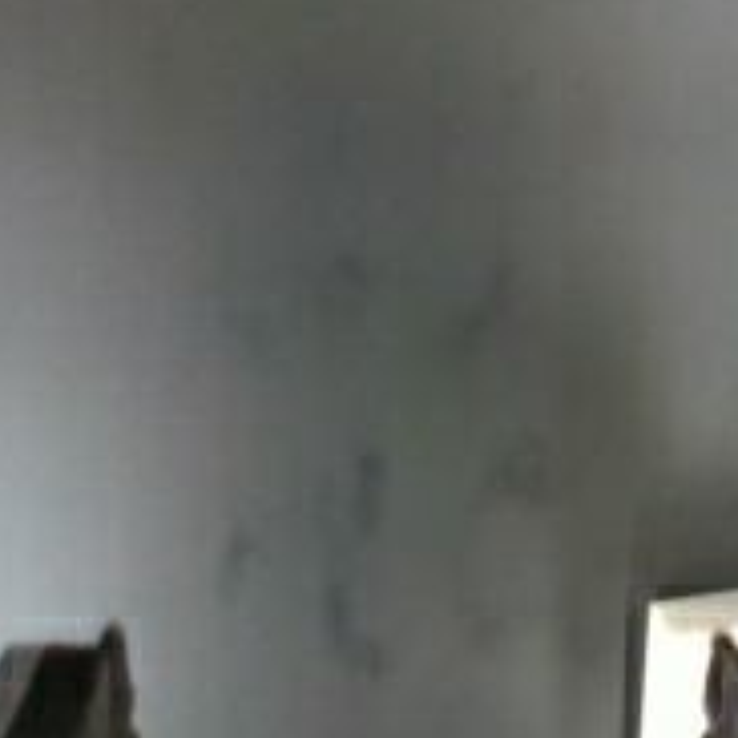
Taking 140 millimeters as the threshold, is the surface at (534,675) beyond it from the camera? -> yes
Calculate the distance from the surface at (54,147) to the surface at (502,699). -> 149 millimeters
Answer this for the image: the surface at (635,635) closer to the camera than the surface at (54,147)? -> no
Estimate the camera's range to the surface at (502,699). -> 193 millimeters
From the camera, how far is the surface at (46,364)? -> 163 millimeters
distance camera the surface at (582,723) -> 197 millimeters
